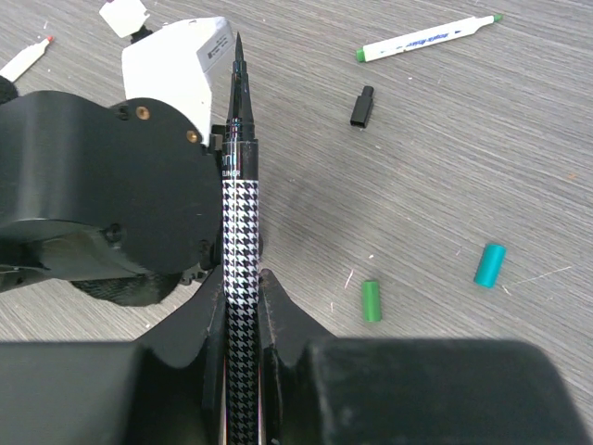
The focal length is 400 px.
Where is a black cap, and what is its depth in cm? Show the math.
Pixel: (364, 104)
Opposite edges: (357, 126), (369, 87)
Apparent size = √((369 − 357)² + (126 − 87)²) = 41 px
Real size ≈ 3.5 cm
Depth = focal length × real size ÷ apparent size = 400 × 3.5 ÷ 41 = 34.1 cm
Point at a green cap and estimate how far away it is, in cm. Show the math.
Pixel: (372, 308)
Opposite edges: (369, 281), (373, 322)
Apparent size = √((373 − 369)² + (322 − 281)²) = 41 px
Real size ≈ 3.0 cm
Depth = focal length × real size ÷ apparent size = 400 × 3.0 ÷ 41 = 29.3 cm
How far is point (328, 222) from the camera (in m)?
0.335
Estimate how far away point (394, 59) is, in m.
0.339
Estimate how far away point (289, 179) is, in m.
0.353
